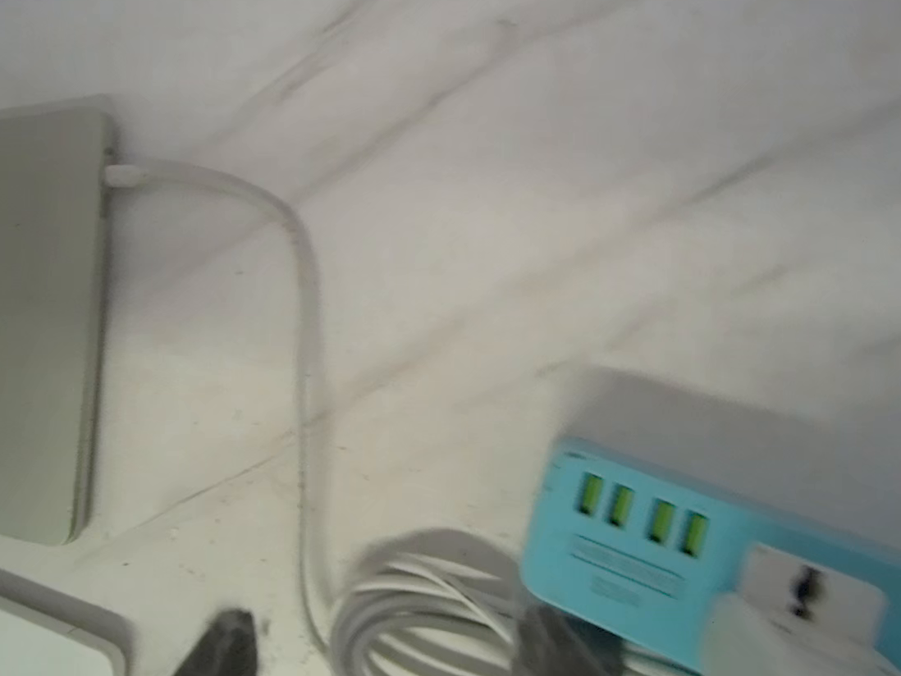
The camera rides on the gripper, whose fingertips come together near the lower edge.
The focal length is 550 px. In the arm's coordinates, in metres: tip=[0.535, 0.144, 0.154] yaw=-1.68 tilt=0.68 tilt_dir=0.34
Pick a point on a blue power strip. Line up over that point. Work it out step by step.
Blue power strip: pixel (638, 542)
Where the gripper would land: (493, 510)
Error right in the image ≈ 0.051 m
Error up in the image ≈ -0.003 m
Image right, in the arm's axes = (cos(yaw), sin(yaw)) = (cos(-1.68), sin(-1.68)) = (-0.109, -0.994)
Image up, in the arm's axes = (-sin(yaw), cos(yaw)) = (0.994, -0.109)
Move = error right × image right + error up × image up = 0.051 × (-0.109, -0.994) + (-0.003) × (0.994, -0.109) = (-0.009, -0.050) m
Target = tip + move = (0.535, 0.144) + (-0.009, -0.050) = (0.526, 0.094) m
Distance to move = √((-0.009)² + (-0.050)²) = 0.051 m
Lined up before the move (within 0.02 m)? 0.051 ≥ 0.02, so no
